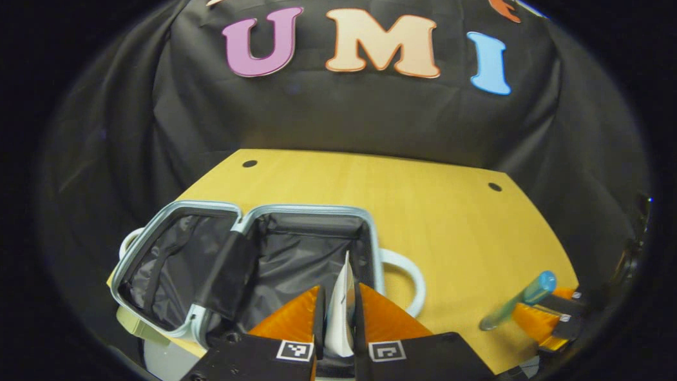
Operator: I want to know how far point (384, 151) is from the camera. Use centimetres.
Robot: ~66.7cm
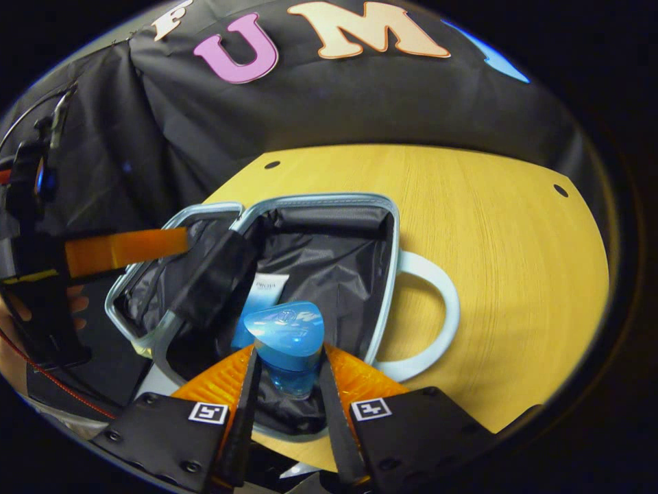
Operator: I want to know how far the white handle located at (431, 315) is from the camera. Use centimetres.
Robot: ~25.1cm
